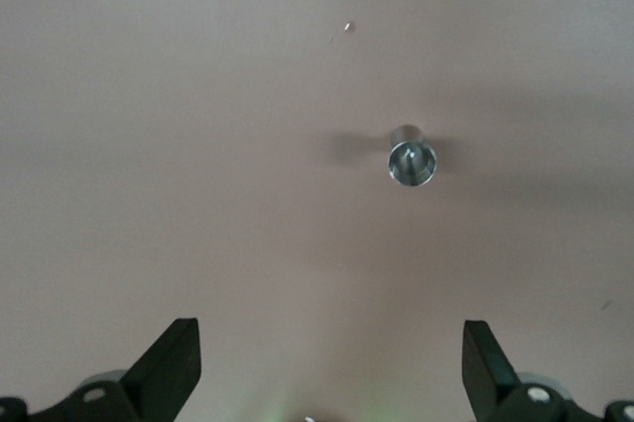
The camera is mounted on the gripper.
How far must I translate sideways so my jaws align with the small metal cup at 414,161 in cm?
6.4 centimeters to the right.
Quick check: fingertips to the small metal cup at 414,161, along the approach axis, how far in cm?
About 28.8 centimeters.
